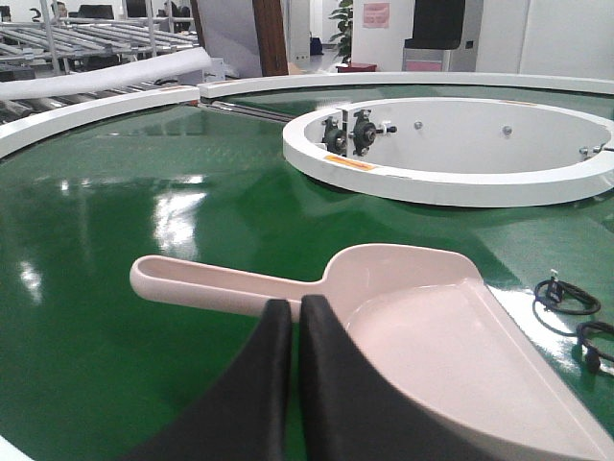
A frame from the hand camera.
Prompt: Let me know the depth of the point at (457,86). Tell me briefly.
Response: From the lens, the point at (457,86) is about 154.7 cm away.

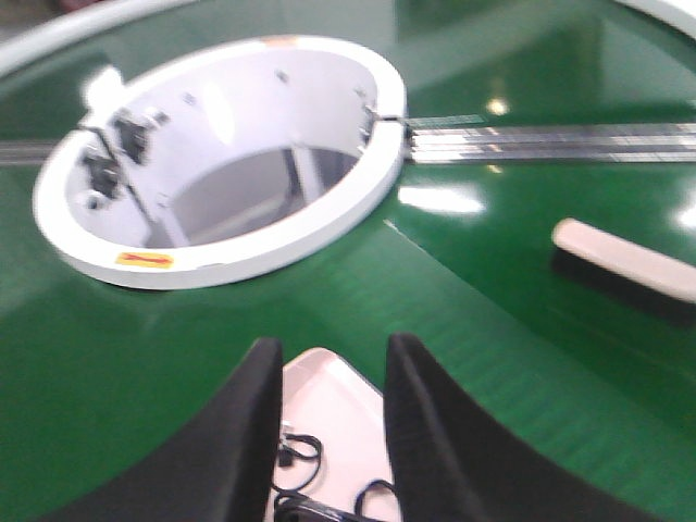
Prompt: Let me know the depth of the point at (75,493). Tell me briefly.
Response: From the lens, the point at (75,493) is about 49.1 cm away.

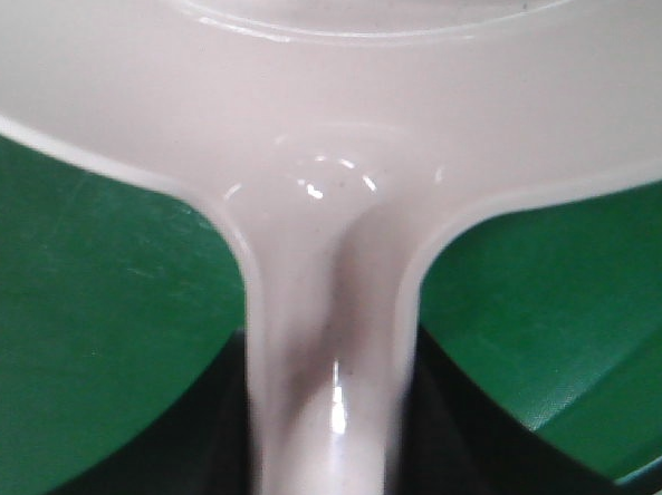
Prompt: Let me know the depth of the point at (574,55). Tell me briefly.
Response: From the lens, the point at (574,55) is about 10.7 cm away.

